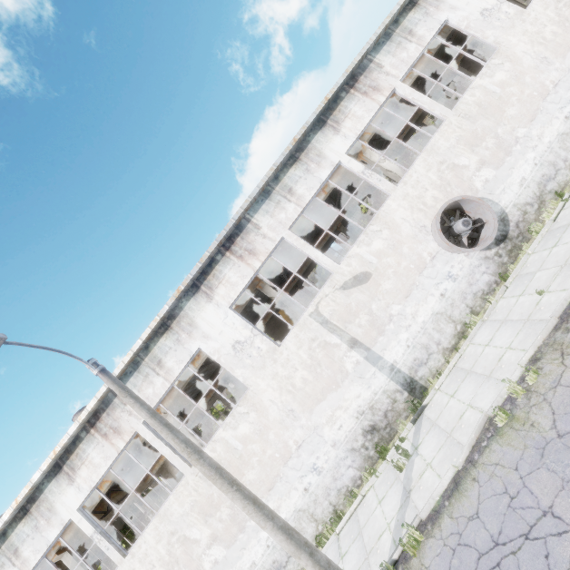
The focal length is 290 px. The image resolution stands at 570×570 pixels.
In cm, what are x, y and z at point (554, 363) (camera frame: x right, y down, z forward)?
(614, 179, 663)

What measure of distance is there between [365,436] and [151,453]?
26.1m

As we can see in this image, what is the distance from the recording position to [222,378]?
2675cm

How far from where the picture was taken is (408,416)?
10.9 metres

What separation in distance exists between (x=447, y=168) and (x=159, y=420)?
44.6ft

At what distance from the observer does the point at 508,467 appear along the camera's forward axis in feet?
19.6

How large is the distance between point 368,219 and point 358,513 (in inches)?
1264

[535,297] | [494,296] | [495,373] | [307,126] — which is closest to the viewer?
[495,373]

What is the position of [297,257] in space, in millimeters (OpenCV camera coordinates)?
(1227, -2866, 29790)

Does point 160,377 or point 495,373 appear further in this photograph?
point 160,377

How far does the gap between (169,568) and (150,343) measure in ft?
27.3

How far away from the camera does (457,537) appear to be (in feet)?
19.6

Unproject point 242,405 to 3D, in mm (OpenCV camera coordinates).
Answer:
(-1666, 4704, 11420)

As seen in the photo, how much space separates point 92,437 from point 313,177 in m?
14.0

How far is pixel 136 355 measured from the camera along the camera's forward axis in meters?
12.0

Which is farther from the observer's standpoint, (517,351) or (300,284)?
(300,284)

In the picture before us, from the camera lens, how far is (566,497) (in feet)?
15.5

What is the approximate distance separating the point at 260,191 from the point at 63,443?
499 inches

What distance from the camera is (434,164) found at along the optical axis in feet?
39.4

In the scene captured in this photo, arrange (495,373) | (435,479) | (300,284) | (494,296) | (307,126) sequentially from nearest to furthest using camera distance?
1. (435,479)
2. (495,373)
3. (494,296)
4. (307,126)
5. (300,284)

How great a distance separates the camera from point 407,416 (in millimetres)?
10869

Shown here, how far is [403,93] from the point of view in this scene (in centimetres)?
1262

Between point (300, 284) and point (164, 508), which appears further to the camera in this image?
point (300, 284)
